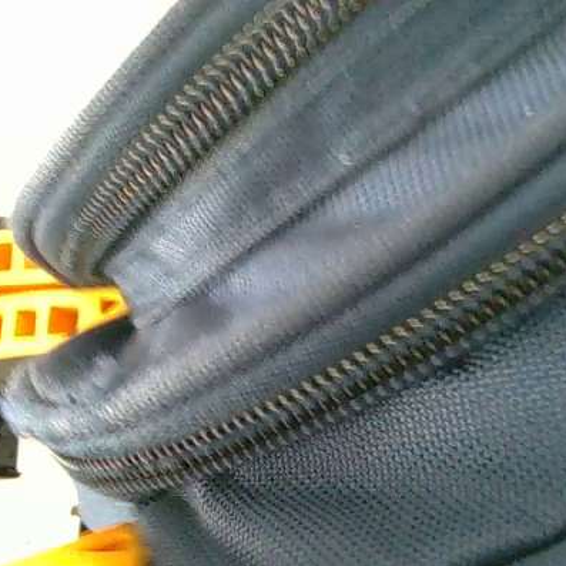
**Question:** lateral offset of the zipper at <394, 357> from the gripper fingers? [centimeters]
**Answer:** Best guess: 1.2 cm right.

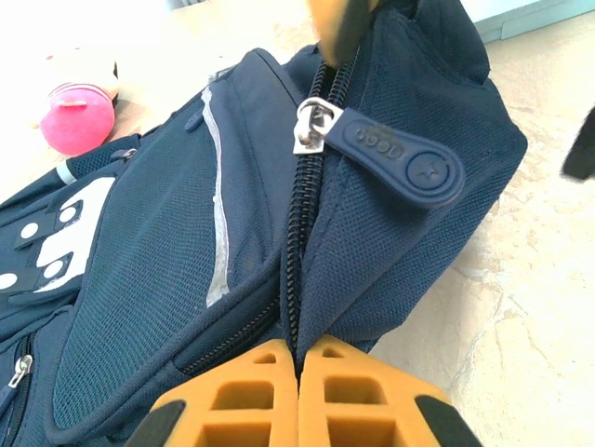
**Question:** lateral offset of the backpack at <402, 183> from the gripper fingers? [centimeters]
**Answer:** Best guess: 2.3 cm right.

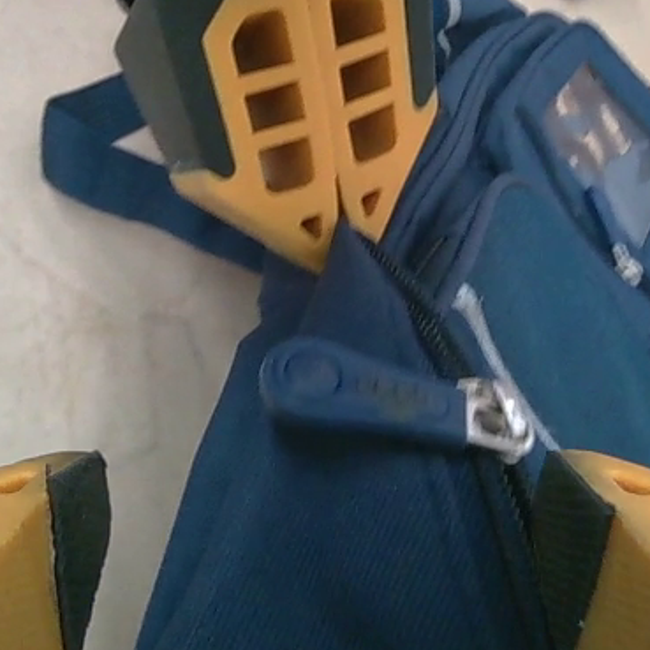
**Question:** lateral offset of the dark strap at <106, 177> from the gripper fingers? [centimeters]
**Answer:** Best guess: 8.0 cm left.

